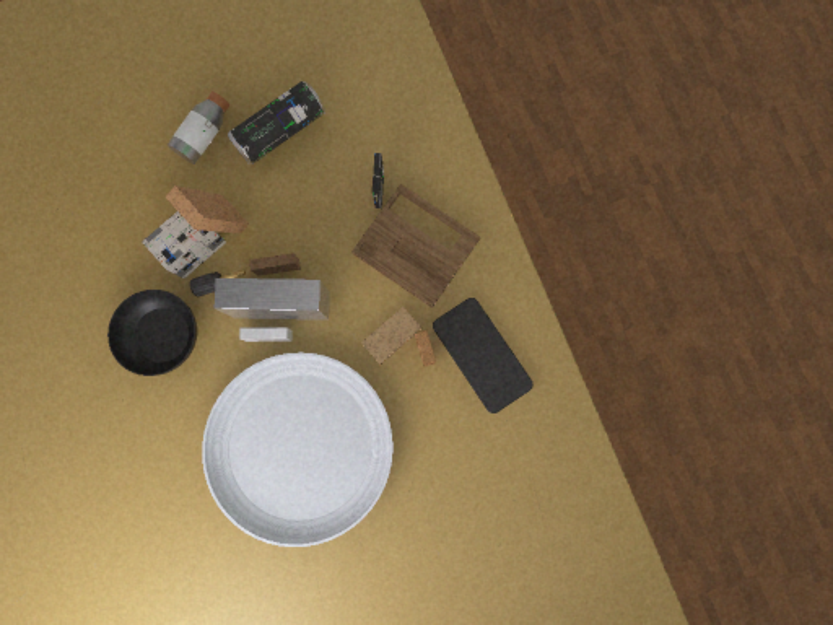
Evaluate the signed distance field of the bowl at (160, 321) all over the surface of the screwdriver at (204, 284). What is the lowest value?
1.6 cm.
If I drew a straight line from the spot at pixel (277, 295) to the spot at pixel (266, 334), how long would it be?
7.6 cm.
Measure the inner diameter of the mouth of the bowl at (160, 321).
11.4 cm.
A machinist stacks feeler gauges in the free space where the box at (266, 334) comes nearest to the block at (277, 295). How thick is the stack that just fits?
1.6 cm.
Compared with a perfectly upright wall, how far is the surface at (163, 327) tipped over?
90°.
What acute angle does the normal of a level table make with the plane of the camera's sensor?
82°.
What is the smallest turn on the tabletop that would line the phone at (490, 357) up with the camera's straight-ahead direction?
34°.
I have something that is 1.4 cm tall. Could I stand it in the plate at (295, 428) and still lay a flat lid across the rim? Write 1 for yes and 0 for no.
1
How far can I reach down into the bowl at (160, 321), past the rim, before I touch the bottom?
3.4 cm.
